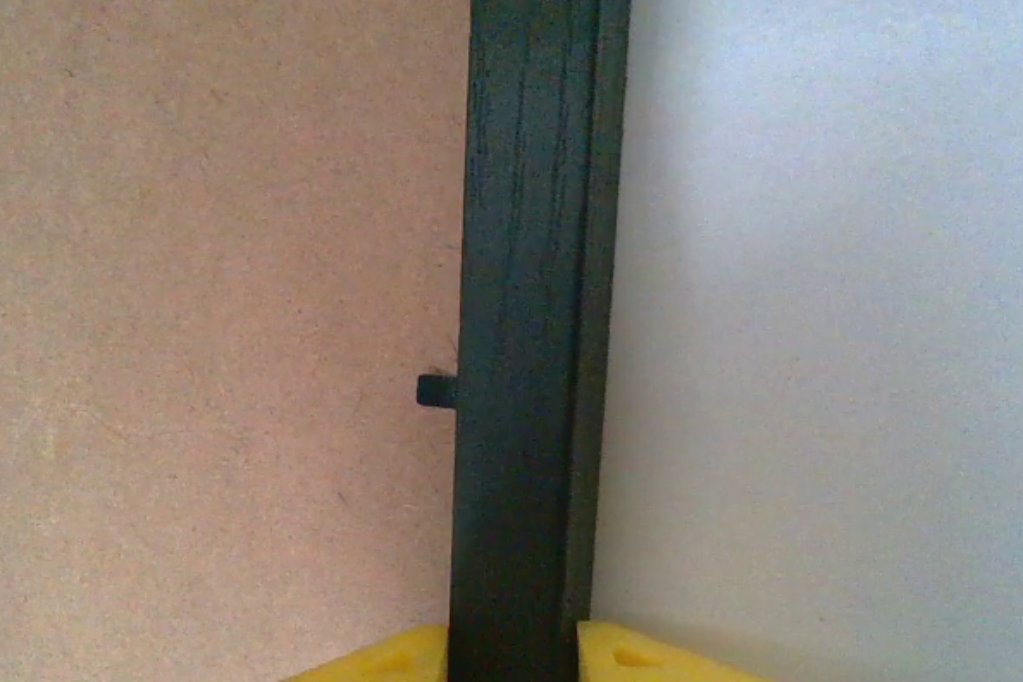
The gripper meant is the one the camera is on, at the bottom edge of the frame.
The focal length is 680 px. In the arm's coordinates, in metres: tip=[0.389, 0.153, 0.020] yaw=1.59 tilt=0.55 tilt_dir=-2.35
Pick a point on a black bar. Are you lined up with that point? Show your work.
Black bar: at (550, 49)
Where the gripper would land: (512, 661)
Offset right in the picture ≈ 0.011 m
Offset up in the picture ≈ 0.075 m
Picture right, in the arm's axes = (cos(yaw), sin(yaw)) = (cos(1.59), sin(1.59)) = (-0.019, 1.000)
Picture up, in the arm's axes = (-sin(yaw), cos(yaw)) = (-1.000, -0.019)
Move = offset right × picture right + offset up × picture up = 0.011 × (-0.019, 1.000) + 0.075 × (-1.000, -0.019) = (-0.075, 0.010) m
Target = tip + move = (0.389, 0.153) + (-0.075, 0.010) = (0.314, 0.163) m
Length of the move = √((-0.075)² + 0.010²) = 0.076 m
Lined up (within 0.02 m)? 0.076 ≥ 0.02, so no
